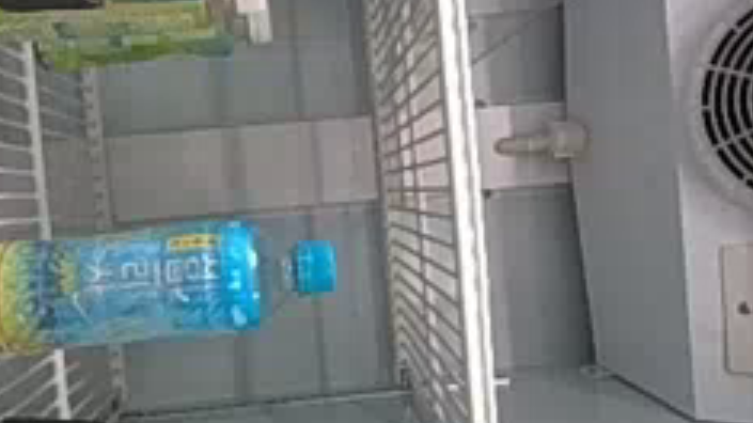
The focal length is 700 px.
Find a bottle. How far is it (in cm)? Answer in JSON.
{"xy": [187, 280], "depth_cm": 38.0}
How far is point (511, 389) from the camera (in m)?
0.670
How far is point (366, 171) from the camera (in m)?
0.696
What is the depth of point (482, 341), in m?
0.368
